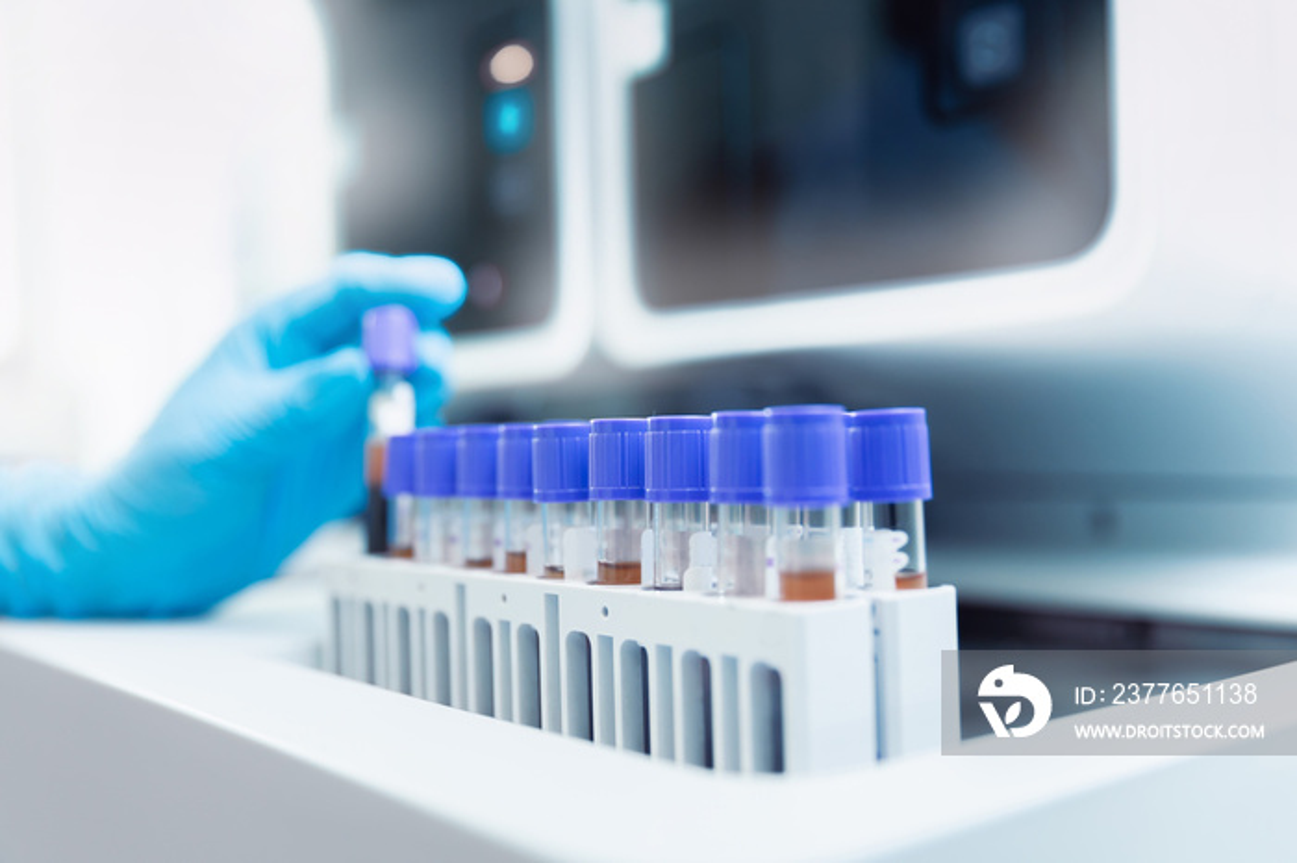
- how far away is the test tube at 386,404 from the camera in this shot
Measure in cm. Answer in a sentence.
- It's roughly 47.3 centimeters from the lens.
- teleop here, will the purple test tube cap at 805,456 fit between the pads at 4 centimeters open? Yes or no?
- Yes
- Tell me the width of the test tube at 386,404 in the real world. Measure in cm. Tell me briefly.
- Just about 1.3 centimeters.
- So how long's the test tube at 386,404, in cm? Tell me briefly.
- Around 7.5 centimeters, longest side.
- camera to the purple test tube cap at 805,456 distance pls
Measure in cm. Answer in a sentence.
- It's roughly 31.2 centimeters from the lens.
